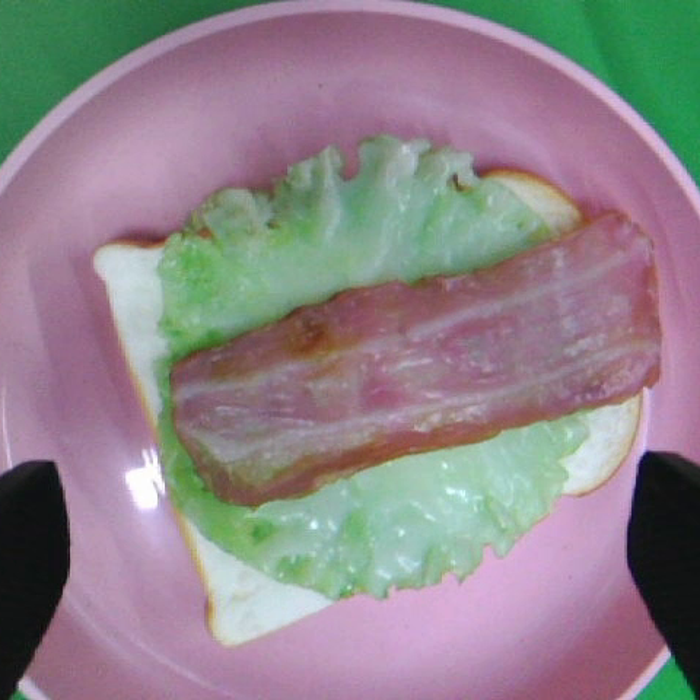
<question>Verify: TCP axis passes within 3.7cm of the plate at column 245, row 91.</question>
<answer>no</answer>
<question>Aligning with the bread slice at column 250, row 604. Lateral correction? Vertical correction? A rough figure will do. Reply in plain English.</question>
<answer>Go 2cm to the left and 6cm down.</answer>
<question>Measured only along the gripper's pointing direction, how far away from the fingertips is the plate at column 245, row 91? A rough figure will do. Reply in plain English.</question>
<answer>Estimated 9cm.</answer>
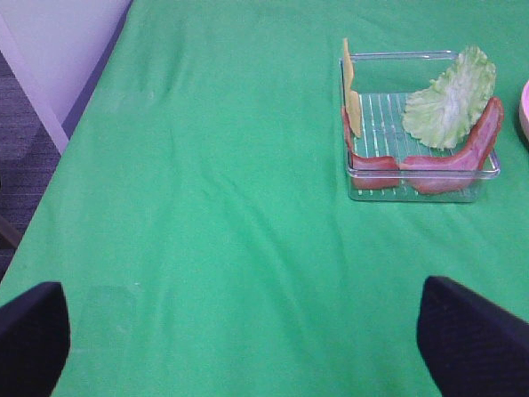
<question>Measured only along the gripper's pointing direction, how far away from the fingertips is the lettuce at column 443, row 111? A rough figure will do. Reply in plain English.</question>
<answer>Estimated 37cm.</answer>
